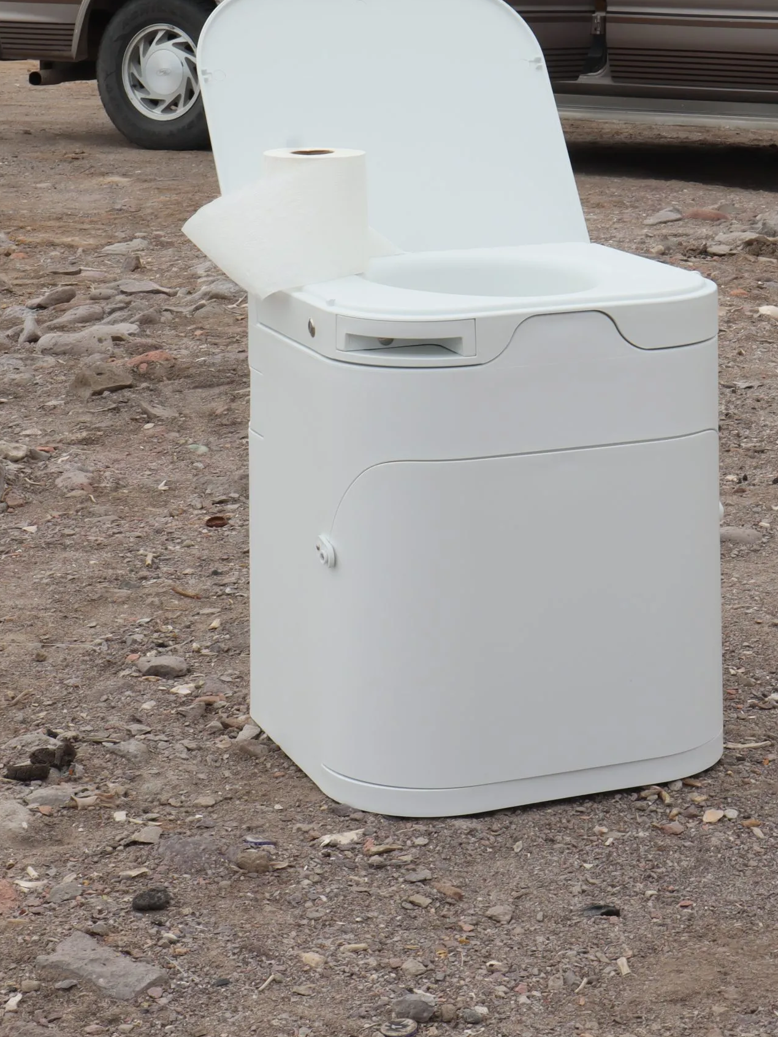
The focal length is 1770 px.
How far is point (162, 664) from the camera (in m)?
3.15
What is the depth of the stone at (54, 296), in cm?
569.5
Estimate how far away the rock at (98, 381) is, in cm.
478.9
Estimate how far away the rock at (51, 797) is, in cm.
265.8
